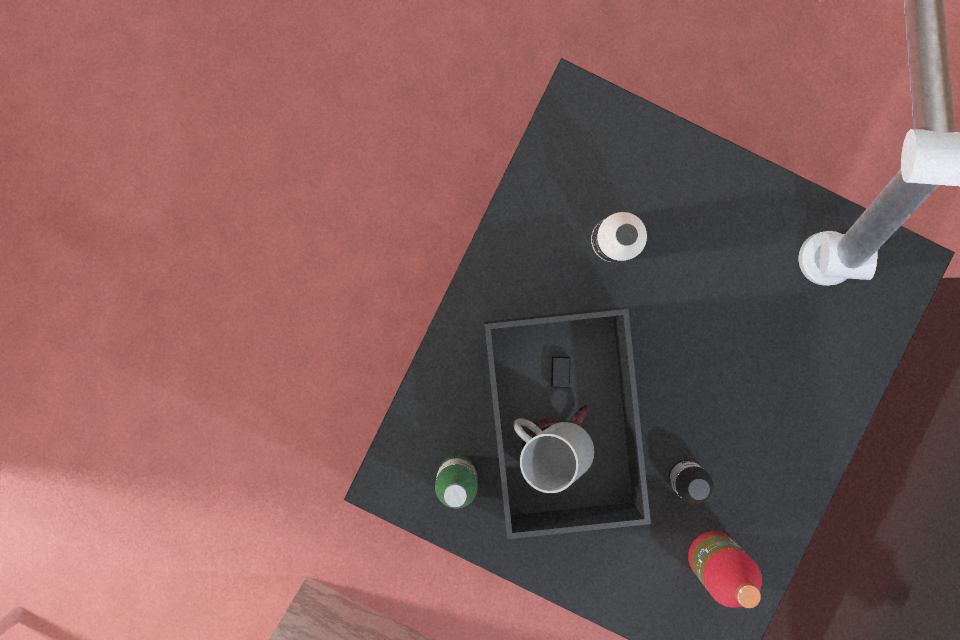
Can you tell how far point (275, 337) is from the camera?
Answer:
Roughly 2.90 metres
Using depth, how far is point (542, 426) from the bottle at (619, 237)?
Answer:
Roughly 0.30 metres
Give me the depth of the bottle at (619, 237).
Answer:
Roughly 2.08 metres
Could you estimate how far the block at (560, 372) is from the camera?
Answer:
Roughly 2.26 metres
